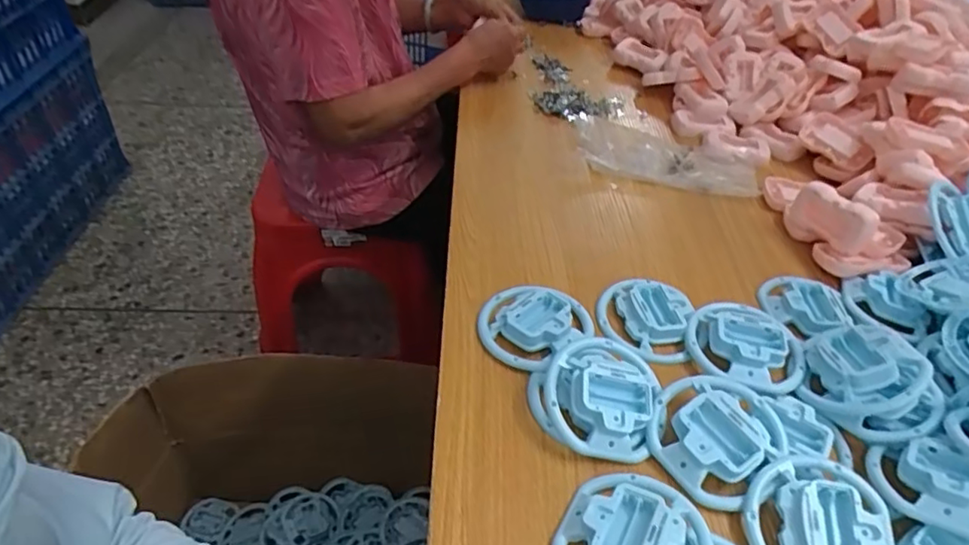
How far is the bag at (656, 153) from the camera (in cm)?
78.9
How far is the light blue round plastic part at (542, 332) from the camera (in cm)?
54.9
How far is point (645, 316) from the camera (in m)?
0.56
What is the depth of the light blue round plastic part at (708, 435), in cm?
47.1
